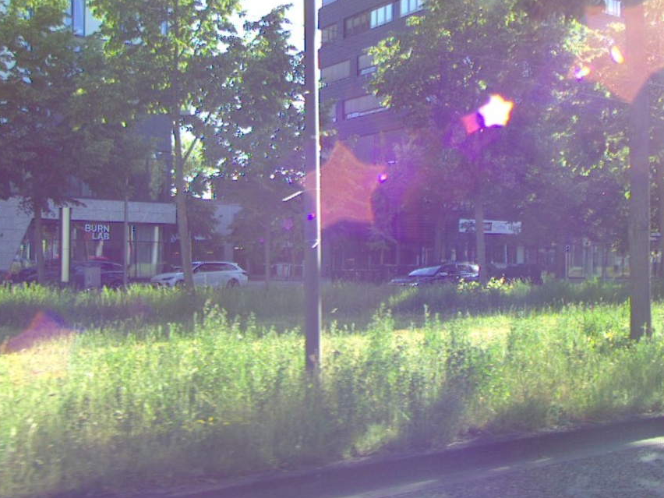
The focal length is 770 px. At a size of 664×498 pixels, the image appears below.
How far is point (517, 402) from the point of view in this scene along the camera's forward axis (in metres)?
6.34

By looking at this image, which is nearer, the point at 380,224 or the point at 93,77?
the point at 93,77

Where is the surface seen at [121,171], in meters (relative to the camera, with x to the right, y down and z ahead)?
(-7.86, -2.80, 27.83)

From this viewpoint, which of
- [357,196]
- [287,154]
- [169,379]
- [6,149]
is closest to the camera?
[169,379]

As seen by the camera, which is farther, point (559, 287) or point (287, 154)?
point (287, 154)

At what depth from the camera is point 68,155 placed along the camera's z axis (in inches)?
1027

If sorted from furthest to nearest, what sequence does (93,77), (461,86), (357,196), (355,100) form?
(355,100) → (357,196) → (461,86) → (93,77)

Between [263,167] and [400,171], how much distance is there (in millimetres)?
10364

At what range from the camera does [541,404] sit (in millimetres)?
6453

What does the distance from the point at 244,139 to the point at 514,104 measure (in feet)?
36.8

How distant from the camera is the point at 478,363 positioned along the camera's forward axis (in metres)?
6.47

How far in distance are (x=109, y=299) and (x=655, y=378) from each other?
1046cm

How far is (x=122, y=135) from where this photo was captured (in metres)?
26.7

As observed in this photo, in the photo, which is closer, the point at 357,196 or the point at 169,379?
the point at 169,379

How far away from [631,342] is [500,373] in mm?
2696

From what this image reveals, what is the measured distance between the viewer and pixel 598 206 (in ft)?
145

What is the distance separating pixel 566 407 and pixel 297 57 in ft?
11.5

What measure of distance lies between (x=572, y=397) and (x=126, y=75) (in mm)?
13426

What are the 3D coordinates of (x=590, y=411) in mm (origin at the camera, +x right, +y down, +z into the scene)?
(2080, 1274, 6610)

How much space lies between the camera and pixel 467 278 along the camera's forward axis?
71.5 ft

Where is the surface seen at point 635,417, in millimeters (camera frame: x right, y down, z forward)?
(2496, 1349, 6802)

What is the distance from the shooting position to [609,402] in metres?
6.84

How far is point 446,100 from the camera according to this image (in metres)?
22.6
